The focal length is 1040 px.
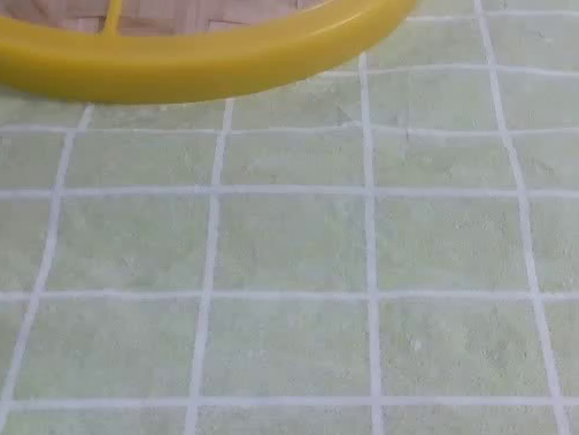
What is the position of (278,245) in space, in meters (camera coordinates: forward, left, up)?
(0.314, 0.003, -0.008)

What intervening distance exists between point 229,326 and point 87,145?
9.6cm

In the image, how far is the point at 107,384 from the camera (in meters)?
0.276

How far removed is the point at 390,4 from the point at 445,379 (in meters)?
0.168

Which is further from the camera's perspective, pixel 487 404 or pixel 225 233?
pixel 225 233

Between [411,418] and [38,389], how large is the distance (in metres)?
0.098

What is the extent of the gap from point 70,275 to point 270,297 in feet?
0.194

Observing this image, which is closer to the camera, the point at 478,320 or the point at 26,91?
the point at 478,320

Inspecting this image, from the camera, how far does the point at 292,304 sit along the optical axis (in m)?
0.296

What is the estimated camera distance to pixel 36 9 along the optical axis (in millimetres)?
387

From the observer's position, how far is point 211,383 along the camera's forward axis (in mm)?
275

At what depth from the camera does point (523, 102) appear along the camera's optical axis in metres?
0.365

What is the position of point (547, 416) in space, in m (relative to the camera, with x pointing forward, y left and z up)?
(0.262, -0.066, -0.051)

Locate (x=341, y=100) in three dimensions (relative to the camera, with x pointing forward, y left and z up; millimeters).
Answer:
(369, -18, 41)

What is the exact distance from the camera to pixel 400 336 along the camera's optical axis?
11.20 inches

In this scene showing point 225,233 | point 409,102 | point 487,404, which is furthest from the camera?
point 409,102

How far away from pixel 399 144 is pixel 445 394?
106mm

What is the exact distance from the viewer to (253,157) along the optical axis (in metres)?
0.346

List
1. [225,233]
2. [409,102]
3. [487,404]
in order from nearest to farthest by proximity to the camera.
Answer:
1. [487,404]
2. [225,233]
3. [409,102]

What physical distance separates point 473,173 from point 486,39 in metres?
0.081

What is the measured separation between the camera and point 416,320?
0.289m

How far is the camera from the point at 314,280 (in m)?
0.302

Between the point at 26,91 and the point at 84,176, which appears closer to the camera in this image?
the point at 84,176
